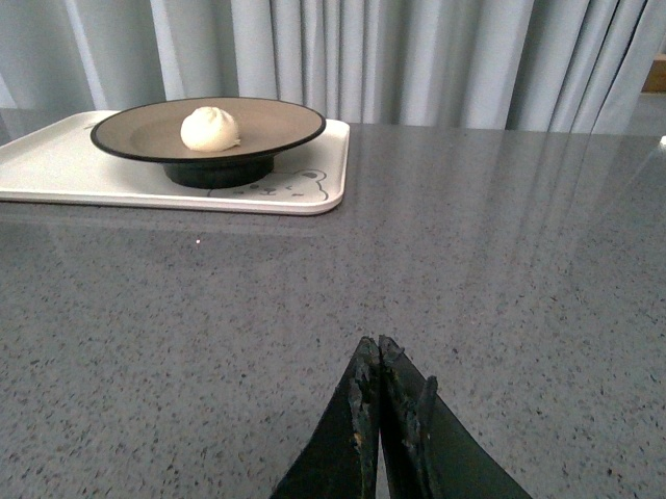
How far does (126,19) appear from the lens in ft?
1.916

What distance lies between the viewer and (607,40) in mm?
539

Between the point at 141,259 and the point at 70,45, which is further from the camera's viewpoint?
the point at 70,45

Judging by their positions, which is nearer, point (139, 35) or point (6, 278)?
point (6, 278)

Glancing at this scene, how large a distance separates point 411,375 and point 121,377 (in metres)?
0.182

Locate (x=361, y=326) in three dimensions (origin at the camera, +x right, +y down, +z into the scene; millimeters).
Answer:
(17, 43, 247)

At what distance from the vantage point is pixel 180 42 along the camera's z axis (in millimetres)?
574

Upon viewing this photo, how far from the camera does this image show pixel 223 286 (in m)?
0.278

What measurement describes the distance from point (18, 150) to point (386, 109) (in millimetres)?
486

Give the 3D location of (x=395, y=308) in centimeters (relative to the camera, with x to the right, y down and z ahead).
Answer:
(3.9, 3.4, 26.3)

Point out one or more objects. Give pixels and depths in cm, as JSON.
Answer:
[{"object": "tray", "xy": [62, 167], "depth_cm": 45.3}]

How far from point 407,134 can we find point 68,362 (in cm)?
51.2

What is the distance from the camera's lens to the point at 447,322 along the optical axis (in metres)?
0.252

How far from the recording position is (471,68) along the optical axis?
600mm

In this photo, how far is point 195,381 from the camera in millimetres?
210

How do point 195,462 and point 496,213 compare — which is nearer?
point 195,462

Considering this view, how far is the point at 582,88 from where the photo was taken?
58.1 centimetres

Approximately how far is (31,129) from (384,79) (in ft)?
1.685
